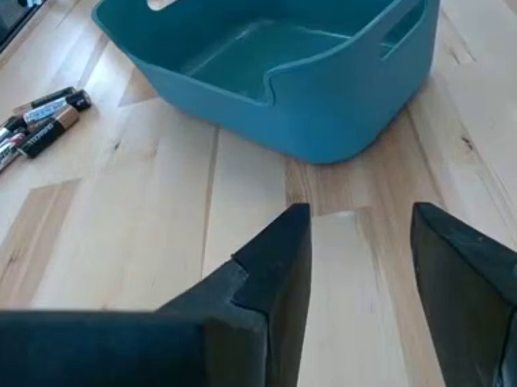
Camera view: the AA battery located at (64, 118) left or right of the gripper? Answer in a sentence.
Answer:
For alignment with the AA battery located at (64, 118), the direction of travel is left.
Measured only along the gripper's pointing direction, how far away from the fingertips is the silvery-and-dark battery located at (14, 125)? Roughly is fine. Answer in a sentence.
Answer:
Along the tool axis, the silvery-and-dark battery located at (14, 125) sits beyond the tool tip by 0.23 meters.
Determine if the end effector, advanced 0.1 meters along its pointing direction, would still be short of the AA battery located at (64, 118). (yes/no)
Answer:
Yes.
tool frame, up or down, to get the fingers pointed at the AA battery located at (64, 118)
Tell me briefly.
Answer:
You'd move down.
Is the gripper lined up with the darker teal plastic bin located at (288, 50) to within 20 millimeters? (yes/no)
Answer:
No.
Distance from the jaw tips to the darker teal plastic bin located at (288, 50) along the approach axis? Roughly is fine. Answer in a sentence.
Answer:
In the pointing direction, the distance still to close between the jaws and the darker teal plastic bin located at (288, 50) is 0.26 meters.
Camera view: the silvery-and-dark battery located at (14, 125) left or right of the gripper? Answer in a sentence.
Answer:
Compared with the jaws, the silvery-and-dark battery located at (14, 125) is off to the left.
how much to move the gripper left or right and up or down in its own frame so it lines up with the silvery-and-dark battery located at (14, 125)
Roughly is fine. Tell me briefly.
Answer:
Move the gripper 0.25 meters left and 0.05 meters down.
